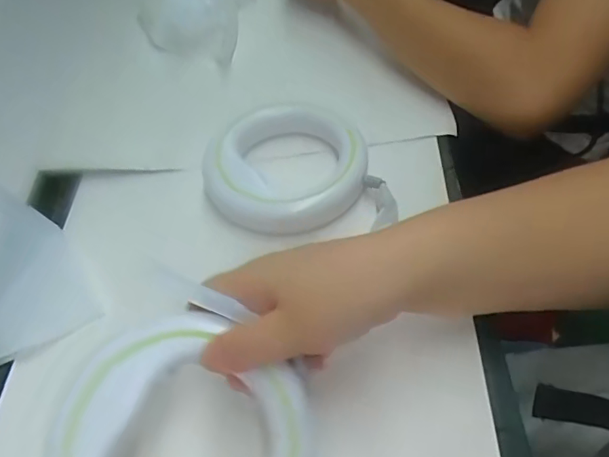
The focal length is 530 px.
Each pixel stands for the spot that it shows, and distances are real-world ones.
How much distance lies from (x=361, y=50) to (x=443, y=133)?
13.1 cm

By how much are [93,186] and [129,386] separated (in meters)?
0.217

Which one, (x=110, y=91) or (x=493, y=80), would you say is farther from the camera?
(x=110, y=91)

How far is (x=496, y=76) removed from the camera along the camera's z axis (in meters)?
0.417

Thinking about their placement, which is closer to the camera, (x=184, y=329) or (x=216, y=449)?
(x=184, y=329)

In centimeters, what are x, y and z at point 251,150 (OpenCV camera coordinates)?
(-4.4, -6.5, 44.4)

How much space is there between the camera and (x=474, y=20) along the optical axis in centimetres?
44.3

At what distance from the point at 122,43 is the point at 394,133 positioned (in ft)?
1.062

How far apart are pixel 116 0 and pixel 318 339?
532mm

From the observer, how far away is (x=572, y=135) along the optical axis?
2.200 feet

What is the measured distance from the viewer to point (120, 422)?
0.856 ft

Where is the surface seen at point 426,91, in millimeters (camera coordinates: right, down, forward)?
(115, -129, 502)

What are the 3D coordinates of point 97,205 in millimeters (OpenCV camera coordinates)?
(-164, -18, 421)

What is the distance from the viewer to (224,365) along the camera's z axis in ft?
0.882

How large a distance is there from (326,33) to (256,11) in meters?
0.081

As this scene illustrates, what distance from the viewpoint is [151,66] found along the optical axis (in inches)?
22.30

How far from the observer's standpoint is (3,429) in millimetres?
326

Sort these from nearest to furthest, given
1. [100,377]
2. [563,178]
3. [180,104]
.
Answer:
[100,377], [563,178], [180,104]

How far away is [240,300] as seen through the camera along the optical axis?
0.912ft

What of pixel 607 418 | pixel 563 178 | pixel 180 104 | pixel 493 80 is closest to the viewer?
pixel 607 418

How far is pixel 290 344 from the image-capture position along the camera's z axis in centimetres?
26.9

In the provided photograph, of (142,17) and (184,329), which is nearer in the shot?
(184,329)

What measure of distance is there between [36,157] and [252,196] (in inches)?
12.24
